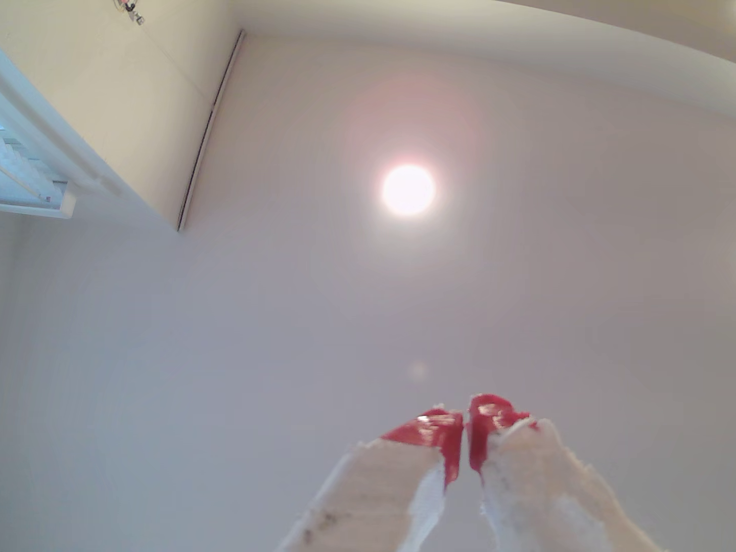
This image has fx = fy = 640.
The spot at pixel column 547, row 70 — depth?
Roughly 1.015 metres
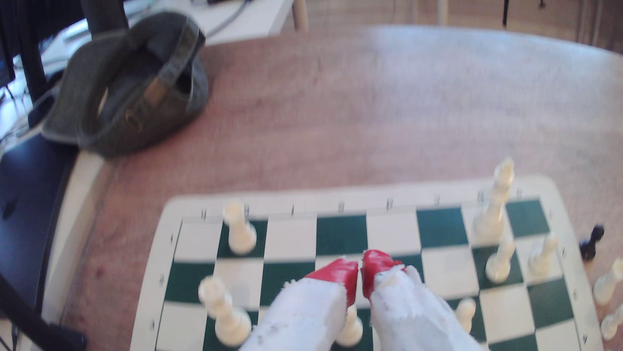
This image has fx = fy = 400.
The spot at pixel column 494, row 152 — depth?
Roughly 0.315 metres
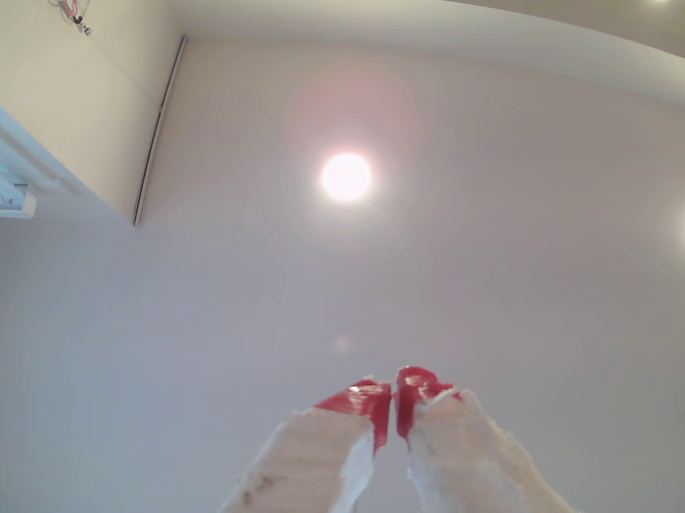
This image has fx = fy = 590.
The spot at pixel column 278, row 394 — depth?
Roughly 0.929 metres
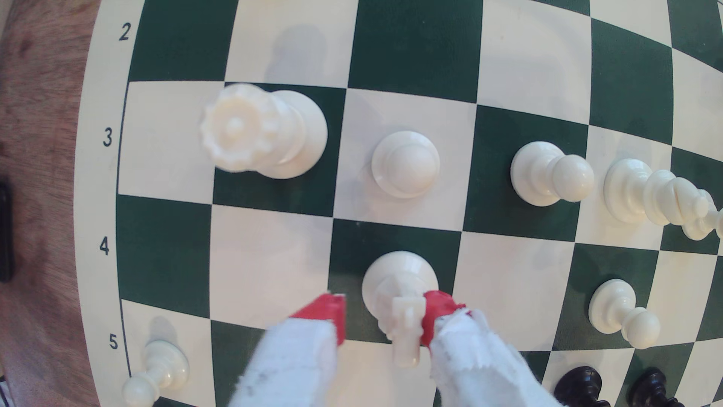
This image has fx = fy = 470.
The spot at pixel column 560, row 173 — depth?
Roughly 0.105 metres
